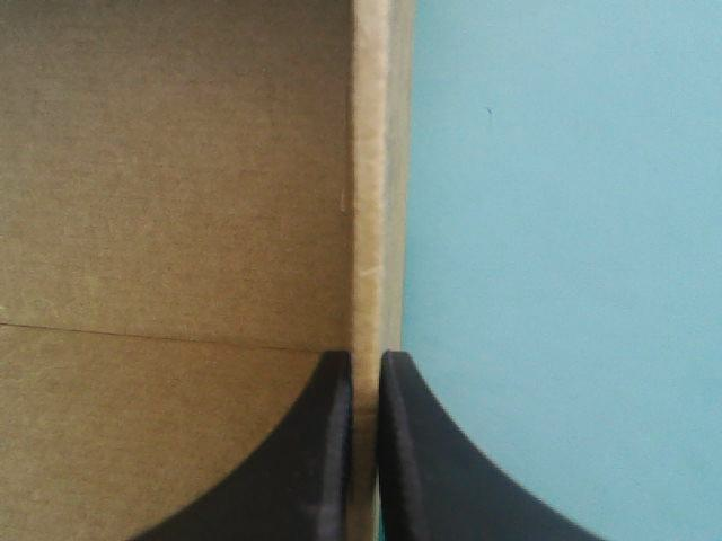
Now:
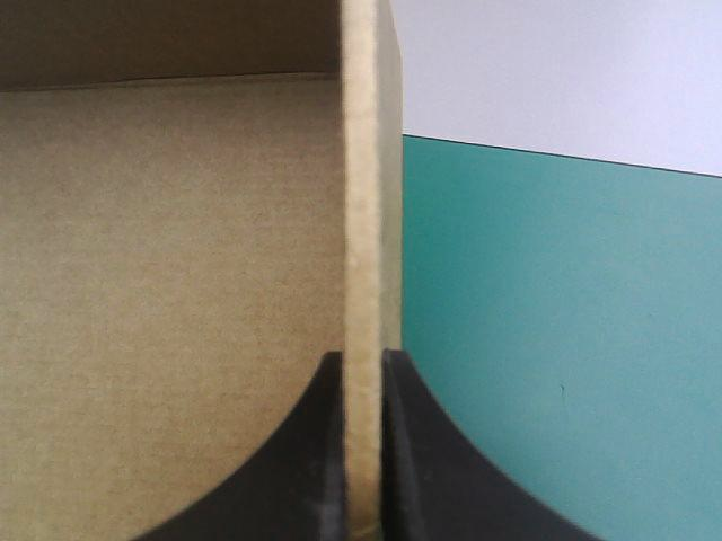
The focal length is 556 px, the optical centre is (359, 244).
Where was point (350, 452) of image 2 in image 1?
moved
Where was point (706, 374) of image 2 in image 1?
[659, 72]
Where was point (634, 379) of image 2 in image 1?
[569, 84]
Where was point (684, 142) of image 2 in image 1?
out of view
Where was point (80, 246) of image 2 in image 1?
out of view
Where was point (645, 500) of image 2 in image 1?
[591, 226]
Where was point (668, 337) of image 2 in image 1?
[610, 33]
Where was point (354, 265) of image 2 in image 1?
moved
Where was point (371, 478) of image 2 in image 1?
moved
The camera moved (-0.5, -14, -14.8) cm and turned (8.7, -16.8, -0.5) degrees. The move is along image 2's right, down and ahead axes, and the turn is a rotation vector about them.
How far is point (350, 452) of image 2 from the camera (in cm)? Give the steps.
Same point in image 1: it moved, so can't triangulate
Estimated depth ≈ 8.5 cm
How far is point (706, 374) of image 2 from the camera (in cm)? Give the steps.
Same point in image 1: (659, 72)
Lens distortion: small
With the camera's turn undone = (659, 72) rotated by (-8.7, 16.8, 0.5) degrees = (900, 136)
Parallax in y = 136 − 374 = -238 px
Pixels from centre = 136 − 244 = -108 px
Depth = (focal length × move down − pixels from centre × move ahead) / parallax = (556 × (-14) − (-108) × (-14.8)) / (-238) = (-7784 − 1598.4) / (-238) = -9382.4 / (-238) = 39.4 cm
